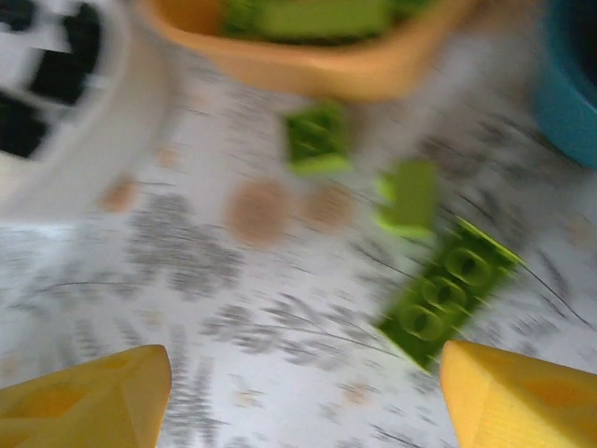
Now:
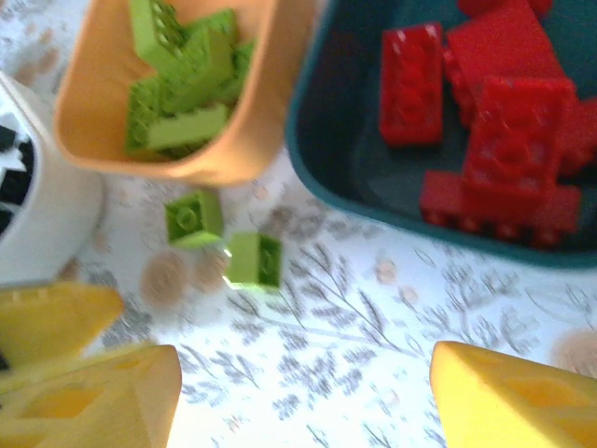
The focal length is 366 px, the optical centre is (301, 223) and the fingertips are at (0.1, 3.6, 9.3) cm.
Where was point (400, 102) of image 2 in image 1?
out of view
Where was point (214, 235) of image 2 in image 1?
[347, 161]
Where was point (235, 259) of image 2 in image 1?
[400, 197]
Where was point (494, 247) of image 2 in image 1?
out of view
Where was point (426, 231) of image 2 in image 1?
out of view
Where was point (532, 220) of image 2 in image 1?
out of view
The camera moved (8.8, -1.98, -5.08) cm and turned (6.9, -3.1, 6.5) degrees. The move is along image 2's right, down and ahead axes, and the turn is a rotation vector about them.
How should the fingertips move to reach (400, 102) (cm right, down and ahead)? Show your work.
Same point in image 1: out of view, so can't triangulate
Depth ≈ 20.2 cm
Right of the camera = (x - centre x) · depth / focal length = (400 - 301) · 20.2 / 366 = 5.5 cm
Down from the camera = (y - centre y) · depth / focal length = (102 - 223) · 20.2 / 366 = -6.7 cm
Offset = (right, down, depth) - fingertips = (5.5, -6.7, 20.2) - (0.1, 3.6, 9.3) = (5.4, -10.3, 10.9) cm
If I closed now, would that point be between the fingertips? no
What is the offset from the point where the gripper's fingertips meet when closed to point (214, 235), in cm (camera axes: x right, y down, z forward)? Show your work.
Same point in image 1: (347, 161)
Lens distortion: small
With the camera's turn undone = (347, 161) rotated by (-6.9, 3.1, -6.5) degrees = (362, 199)
Disparity in x = 362 - 214 = 148 px
Pixels from centre = 362 - 301 = 61 px
Depth = (focal length · move right - pixels from centre · move ahead) / disparity = (366 · 8.8 - 61 · (-5.08)) / 148 = (3220.8 - (-309.88)) / 148 = 3530.68 / 148 = 23.9 cm
Right of the camera = (x - centre x) · depth / focal length = (214 - 301) · 23.9 / 366 = -5.7 cm
Down from the camera = (y - centre y) · depth / focal length = (235 - 223) · 23.9 / 366 = 0.8 cm
Offset = (right, down, depth) - fingertips = (-5.7, 0.8, 23.9) - (0.1, 3.6, 9.3) = (-5.8, -2.8, 14.6) cm
If I closed now, would that point be between the fingertips? no
